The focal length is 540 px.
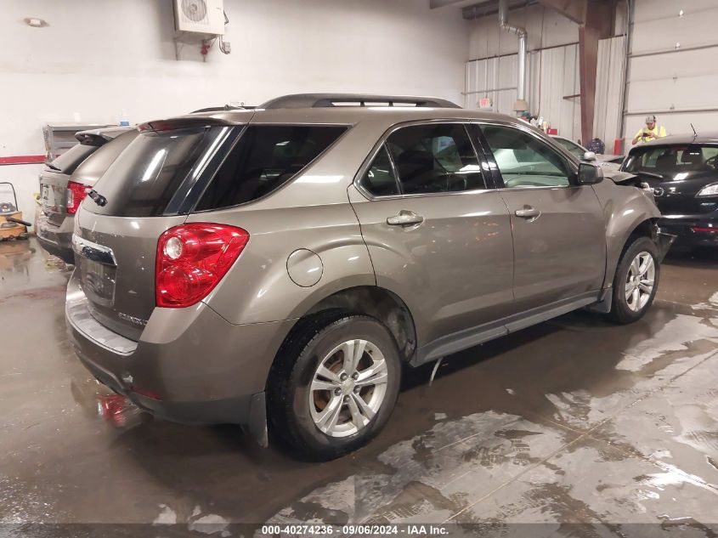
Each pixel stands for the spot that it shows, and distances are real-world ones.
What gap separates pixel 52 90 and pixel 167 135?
8.34 m

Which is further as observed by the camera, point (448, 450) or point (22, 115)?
point (22, 115)

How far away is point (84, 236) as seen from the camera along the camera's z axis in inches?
98.7

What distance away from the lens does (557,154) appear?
3.43m

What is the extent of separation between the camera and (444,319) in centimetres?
279

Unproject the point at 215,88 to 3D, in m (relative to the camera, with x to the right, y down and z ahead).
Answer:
(-2.87, -3.60, 10.82)

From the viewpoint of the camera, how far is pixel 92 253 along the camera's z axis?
242 cm

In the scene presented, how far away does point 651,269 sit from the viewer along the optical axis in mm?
4152

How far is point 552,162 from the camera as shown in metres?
3.43

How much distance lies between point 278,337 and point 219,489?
2.42 feet

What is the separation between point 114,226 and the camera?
2.29 meters

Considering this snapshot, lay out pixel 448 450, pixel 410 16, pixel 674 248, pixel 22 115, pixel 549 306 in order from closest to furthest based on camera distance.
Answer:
pixel 448 450 → pixel 549 306 → pixel 674 248 → pixel 22 115 → pixel 410 16

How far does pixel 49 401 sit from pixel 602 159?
9.23m

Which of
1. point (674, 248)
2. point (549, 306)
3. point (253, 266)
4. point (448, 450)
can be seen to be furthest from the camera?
point (674, 248)

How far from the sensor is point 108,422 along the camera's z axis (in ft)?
9.55

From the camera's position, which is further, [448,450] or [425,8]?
[425,8]

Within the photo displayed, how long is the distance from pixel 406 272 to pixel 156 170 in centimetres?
120

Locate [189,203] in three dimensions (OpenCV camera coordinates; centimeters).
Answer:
(-66, -26, 212)

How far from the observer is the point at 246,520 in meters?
2.13

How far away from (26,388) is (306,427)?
2077 mm

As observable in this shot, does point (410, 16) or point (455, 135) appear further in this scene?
point (410, 16)

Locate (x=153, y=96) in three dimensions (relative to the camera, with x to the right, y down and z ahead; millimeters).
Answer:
(-3845, -3226, 10125)

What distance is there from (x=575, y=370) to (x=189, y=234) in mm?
2506
